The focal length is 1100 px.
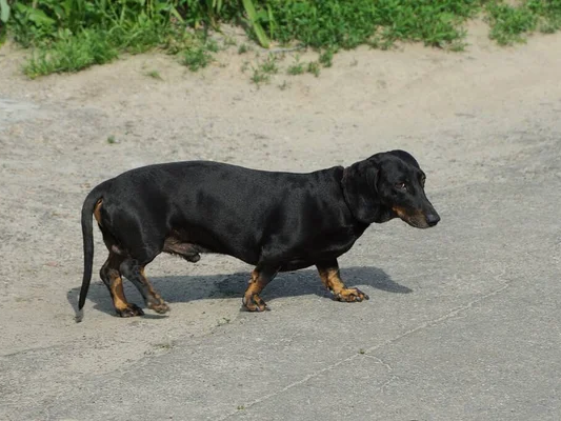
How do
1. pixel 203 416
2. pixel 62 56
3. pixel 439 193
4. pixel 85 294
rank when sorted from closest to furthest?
pixel 203 416, pixel 85 294, pixel 439 193, pixel 62 56

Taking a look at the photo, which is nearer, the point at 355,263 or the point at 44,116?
the point at 355,263

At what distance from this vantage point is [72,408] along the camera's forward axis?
5.15 meters

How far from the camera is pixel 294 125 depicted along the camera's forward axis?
403 inches

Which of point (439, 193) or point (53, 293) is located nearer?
point (53, 293)

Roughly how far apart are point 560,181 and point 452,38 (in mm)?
3132

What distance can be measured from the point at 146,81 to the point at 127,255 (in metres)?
4.64

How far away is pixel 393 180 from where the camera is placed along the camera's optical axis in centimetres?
614

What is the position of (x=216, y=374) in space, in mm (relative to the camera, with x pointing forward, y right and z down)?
(5527, -323, 825)

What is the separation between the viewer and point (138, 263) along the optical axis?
6.30 m

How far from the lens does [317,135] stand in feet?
33.0

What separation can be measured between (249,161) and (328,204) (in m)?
3.14

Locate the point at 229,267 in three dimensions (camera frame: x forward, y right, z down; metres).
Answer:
(7.41, -0.34, 0.39)

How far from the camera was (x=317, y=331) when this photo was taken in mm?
6135

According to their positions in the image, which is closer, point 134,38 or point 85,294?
point 85,294

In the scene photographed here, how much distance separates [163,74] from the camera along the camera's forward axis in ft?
35.5

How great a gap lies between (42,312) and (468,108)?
5.45 metres

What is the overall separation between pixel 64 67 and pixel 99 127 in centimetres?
124

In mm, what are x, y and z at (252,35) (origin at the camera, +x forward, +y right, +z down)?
(11449, -297, -1829)

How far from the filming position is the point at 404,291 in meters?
6.79

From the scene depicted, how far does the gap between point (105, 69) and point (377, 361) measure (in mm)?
5986

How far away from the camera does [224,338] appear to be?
19.8ft

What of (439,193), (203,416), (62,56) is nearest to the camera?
(203,416)
